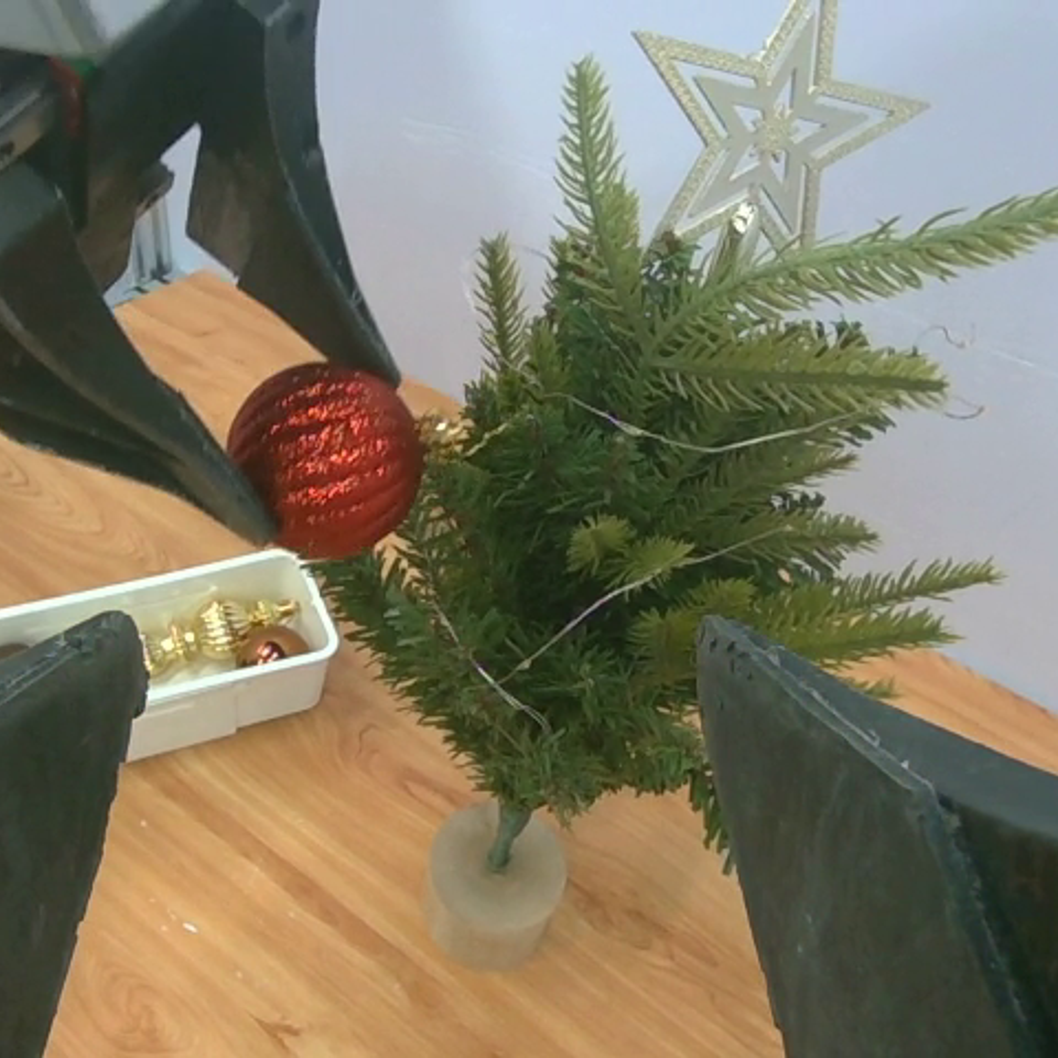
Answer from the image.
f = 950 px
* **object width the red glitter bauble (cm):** 5
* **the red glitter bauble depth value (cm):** 26
